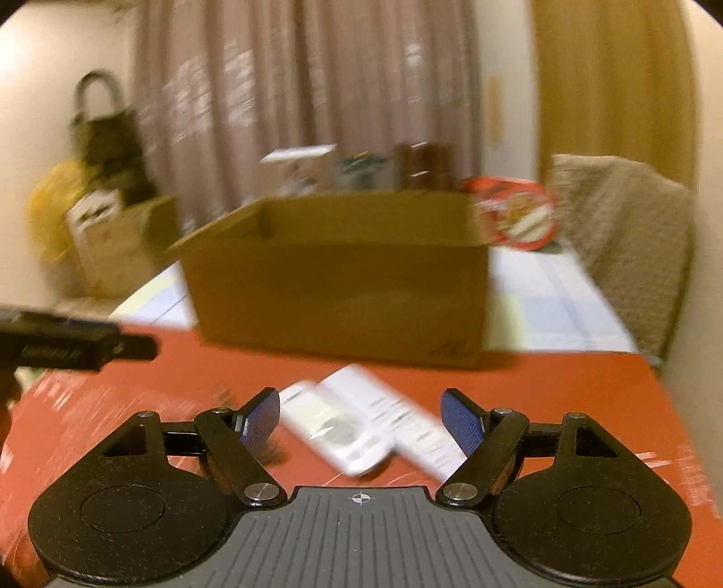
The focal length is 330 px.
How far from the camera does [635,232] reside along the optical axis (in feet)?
1.839

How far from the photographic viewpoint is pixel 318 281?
0.307 meters

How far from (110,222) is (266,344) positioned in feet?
3.804

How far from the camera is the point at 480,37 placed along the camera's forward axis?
925 millimetres

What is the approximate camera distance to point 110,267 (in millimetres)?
1099

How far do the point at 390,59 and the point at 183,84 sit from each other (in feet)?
3.604

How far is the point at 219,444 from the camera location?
7.2cm

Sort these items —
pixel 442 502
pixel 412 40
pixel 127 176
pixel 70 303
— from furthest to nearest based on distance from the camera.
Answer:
pixel 127 176 > pixel 70 303 > pixel 412 40 > pixel 442 502

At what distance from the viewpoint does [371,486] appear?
0.223 m

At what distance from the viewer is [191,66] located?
1.261m

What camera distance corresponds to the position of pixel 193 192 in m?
1.654

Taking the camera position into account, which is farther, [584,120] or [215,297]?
[584,120]

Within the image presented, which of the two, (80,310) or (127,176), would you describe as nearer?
(80,310)

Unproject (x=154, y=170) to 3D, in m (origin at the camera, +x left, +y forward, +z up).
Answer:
(1.250, 1.638, 0.864)

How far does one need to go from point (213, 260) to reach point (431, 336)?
0.760ft

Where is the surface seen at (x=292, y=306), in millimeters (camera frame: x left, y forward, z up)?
(67, 330, 6)

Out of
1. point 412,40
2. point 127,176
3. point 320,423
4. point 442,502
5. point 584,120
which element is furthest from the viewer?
point 127,176

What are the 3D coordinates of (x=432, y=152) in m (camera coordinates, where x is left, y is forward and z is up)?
(-0.129, 0.552, 0.289)

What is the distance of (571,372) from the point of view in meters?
0.301

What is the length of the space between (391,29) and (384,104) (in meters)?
0.381

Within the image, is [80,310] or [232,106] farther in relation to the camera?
[232,106]

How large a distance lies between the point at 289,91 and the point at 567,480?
5.275 feet

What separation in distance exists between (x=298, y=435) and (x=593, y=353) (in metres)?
0.329
